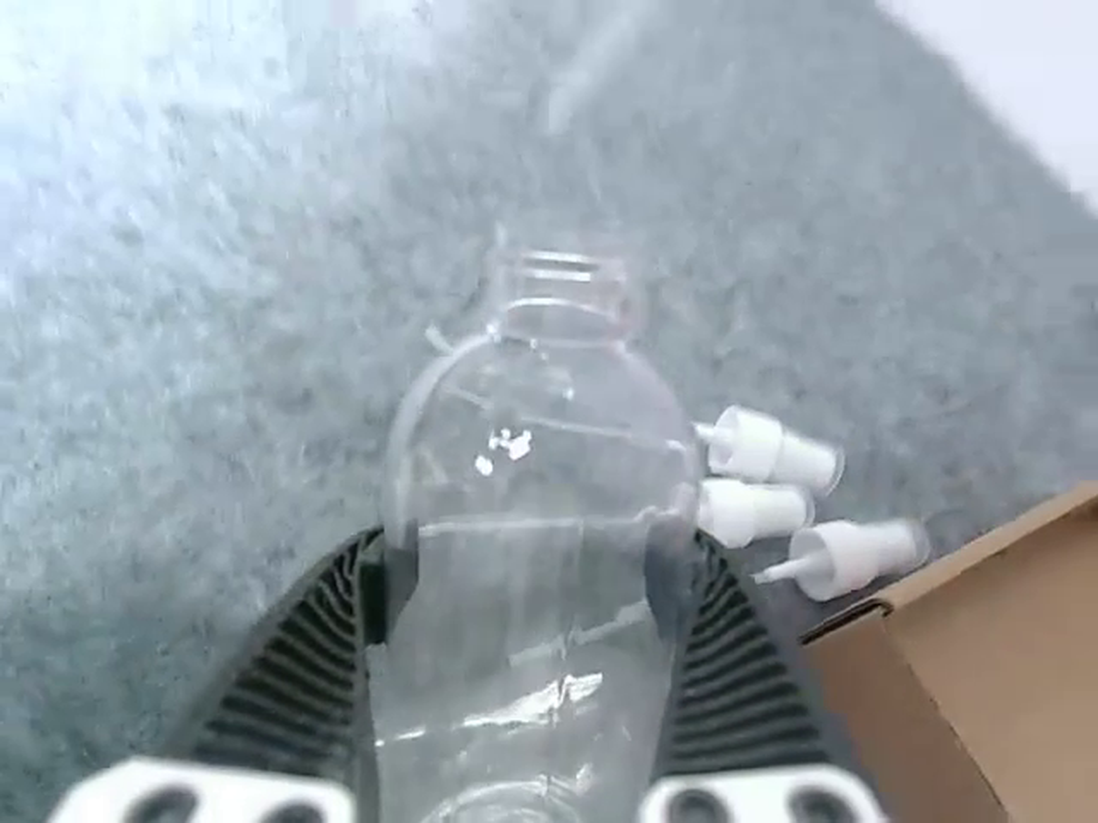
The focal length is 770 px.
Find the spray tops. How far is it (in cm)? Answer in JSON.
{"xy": [769, 489], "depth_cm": 25.9}
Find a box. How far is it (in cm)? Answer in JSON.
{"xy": [1004, 652], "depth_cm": 25.6}
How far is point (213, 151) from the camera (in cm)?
28.6
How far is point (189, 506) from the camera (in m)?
0.222
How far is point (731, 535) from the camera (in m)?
0.246
